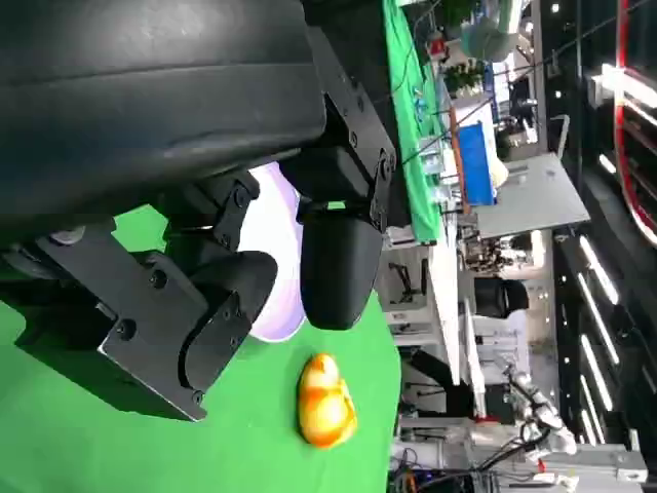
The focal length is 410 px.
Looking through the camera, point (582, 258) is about 14.3 feet away.
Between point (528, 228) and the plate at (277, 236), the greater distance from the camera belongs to point (528, 228).
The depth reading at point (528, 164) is 5.4 feet.
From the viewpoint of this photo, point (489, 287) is 10.2 feet away.
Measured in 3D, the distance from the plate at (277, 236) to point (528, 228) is 3.9 feet.
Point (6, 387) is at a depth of 0.6 feet.
